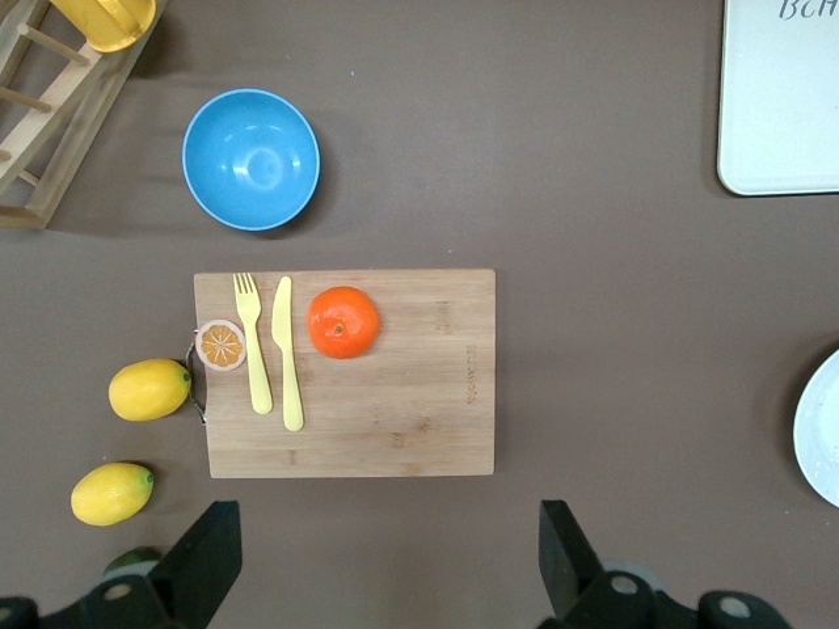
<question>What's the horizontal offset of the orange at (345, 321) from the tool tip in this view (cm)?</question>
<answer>left: 6.8 centimetres</answer>
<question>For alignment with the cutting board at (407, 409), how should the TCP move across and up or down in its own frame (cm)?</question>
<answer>left: 0.9 centimetres; down: 7.5 centimetres</answer>
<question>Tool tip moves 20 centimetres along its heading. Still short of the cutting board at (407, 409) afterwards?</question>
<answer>yep</answer>
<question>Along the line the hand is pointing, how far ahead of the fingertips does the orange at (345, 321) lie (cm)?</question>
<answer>34.9 centimetres</answer>
